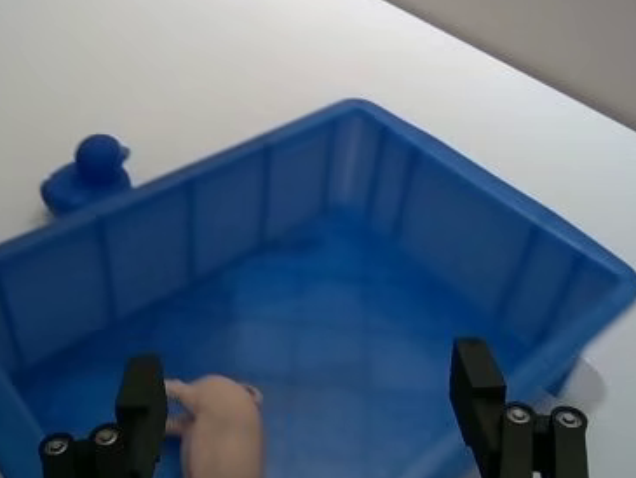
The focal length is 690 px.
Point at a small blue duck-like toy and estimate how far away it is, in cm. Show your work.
Position in the image: (86, 178)
Edge pixels: (40, 191), (128, 154)
Size in the image = sqrt((128 - 40)**2 + (191 - 154)**2) = 95 px
Real size ~ 5.3 cm
Distance = focal length * real size / size in the image = 690 * 5.3 / 95 = 38.5 cm
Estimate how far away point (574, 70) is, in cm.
54.7
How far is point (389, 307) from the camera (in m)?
0.360
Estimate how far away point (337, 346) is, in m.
0.339
